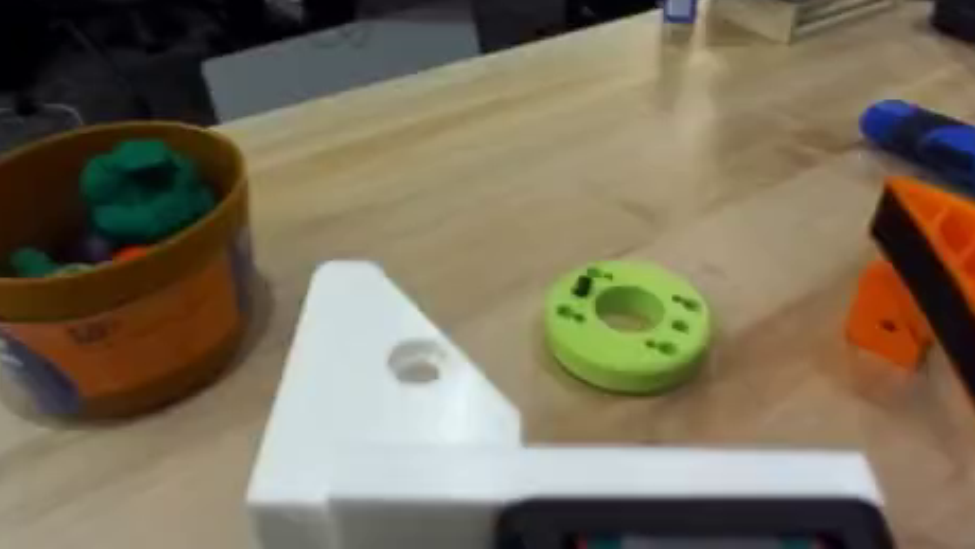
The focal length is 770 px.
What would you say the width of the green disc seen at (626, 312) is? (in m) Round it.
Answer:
0.09
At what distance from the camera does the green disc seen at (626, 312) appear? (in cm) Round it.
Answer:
44
